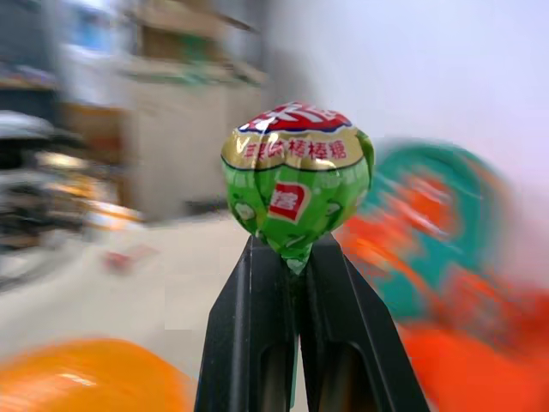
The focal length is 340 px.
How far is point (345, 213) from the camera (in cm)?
6.7
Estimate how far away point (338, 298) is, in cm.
6.5
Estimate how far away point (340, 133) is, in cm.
6.7
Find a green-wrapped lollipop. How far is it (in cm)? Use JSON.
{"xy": [298, 163], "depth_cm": 6.2}
